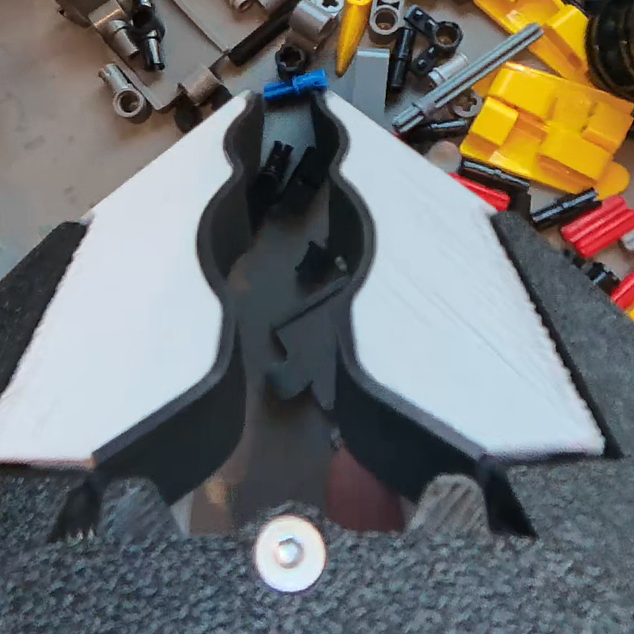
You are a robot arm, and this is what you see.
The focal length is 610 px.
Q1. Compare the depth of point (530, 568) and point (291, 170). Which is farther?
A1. Point (291, 170).

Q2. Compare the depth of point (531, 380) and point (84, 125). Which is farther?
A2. Point (84, 125).

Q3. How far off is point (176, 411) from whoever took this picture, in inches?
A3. 2.8 inches.

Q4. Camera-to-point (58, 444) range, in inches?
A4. 2.7 inches.

